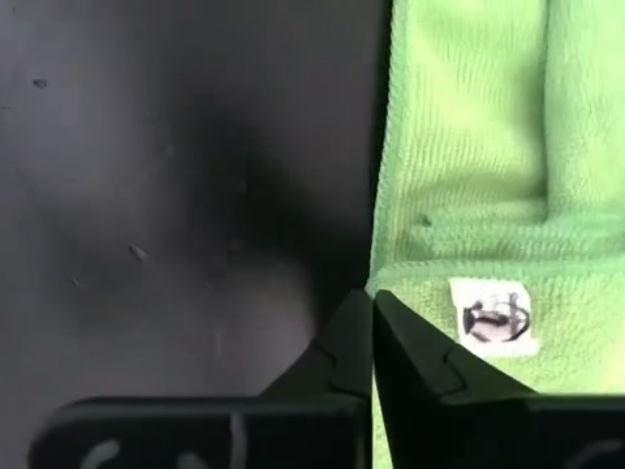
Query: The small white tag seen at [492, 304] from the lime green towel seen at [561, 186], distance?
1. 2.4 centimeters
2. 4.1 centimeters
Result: 2
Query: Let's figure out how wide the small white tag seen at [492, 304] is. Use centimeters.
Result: 2.2 centimeters.
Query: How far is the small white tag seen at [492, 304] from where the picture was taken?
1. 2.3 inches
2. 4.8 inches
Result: 2
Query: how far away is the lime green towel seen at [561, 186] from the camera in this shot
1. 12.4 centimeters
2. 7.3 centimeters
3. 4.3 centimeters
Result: 1
